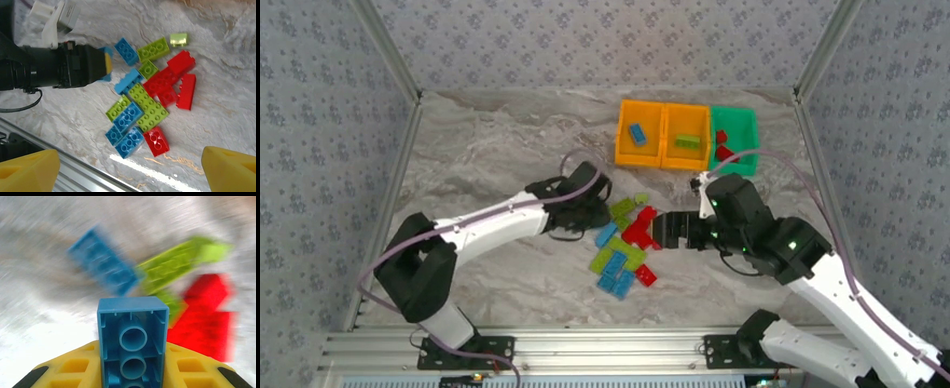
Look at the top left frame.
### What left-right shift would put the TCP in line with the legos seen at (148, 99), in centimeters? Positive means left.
-4.0

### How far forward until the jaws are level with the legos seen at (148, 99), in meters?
0.219

